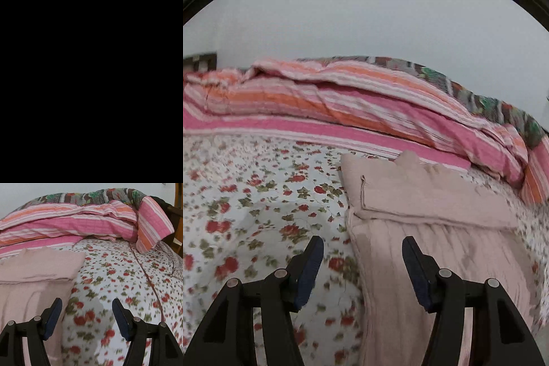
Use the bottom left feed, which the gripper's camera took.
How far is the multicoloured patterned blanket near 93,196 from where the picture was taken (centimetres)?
44.8
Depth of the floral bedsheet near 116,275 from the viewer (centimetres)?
26.7
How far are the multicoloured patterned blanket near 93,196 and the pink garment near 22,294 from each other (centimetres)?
61.4
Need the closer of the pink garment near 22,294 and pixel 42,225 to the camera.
pink garment near 22,294
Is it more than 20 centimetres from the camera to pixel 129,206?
yes
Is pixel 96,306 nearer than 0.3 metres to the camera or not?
yes
